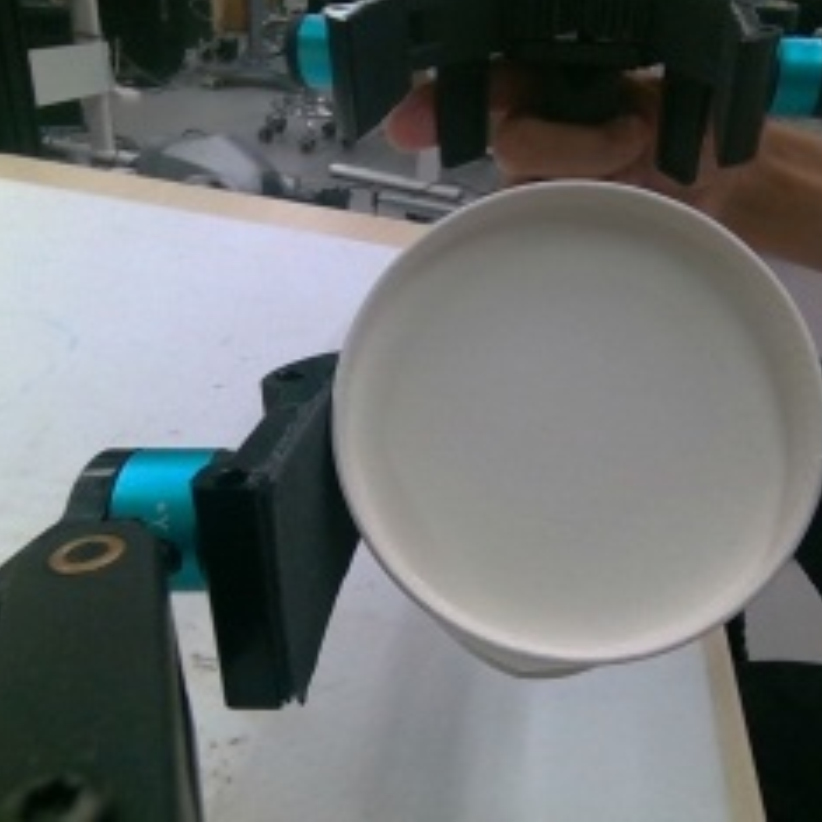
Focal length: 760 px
<question>How wide is the cup at (578, 424) where the fingers would close on it (centimetres)? Roughly is fine.</question>
<answer>5 centimeters</answer>
